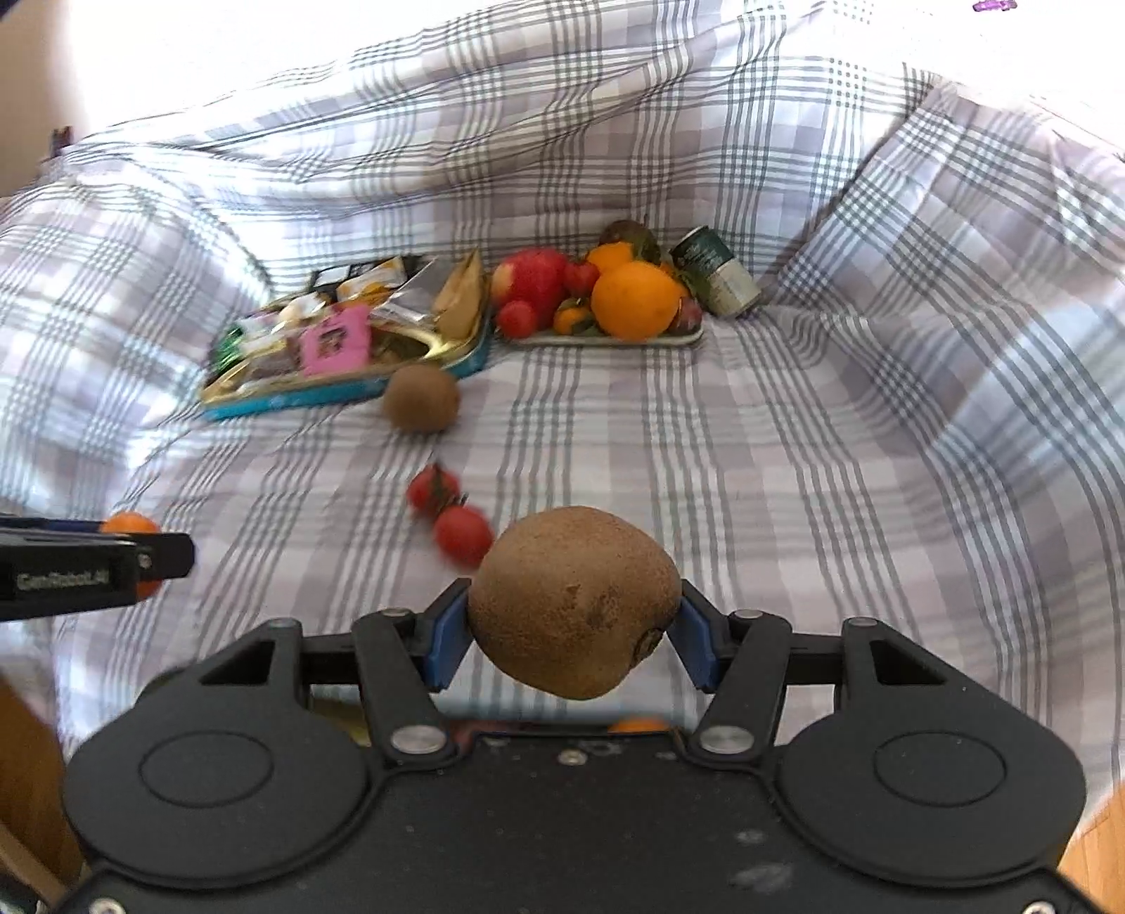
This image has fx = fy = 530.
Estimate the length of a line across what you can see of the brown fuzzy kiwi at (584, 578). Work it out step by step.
Actual span ≈ 4.5 cm
Opposite edges: (519, 682), (622, 520)
Span in pixels = sqrt((622 - 519)^2 + (682 - 520)^2) = 192 px
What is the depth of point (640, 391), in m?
0.394
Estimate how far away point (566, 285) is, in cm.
43.8
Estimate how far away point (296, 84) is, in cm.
36.3
